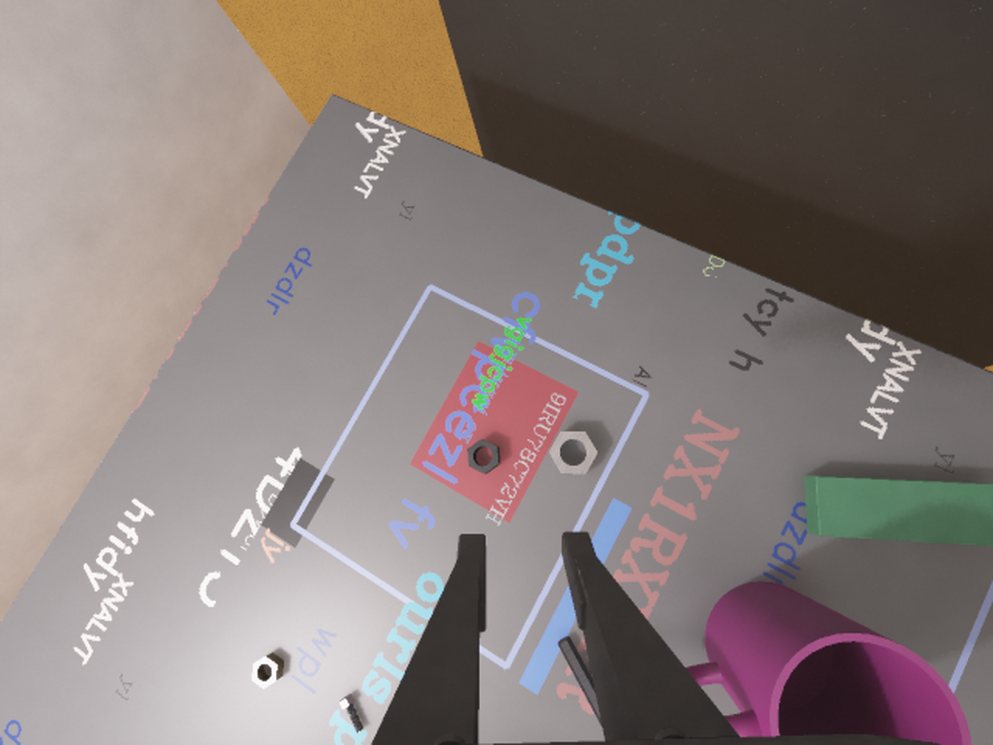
Where does the nut near (474, 452) sit, left or right, with respect to the gripper? Return JSON.
=> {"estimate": "left"}
Where is the bolt left-right relative to the gripper fingers, and how far? [cm] Return JSON. Count right as positive.
=> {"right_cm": -9.4}
Does the block lie closer than 10 cm to the tips of the claw? Return JSON.
=> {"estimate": false}
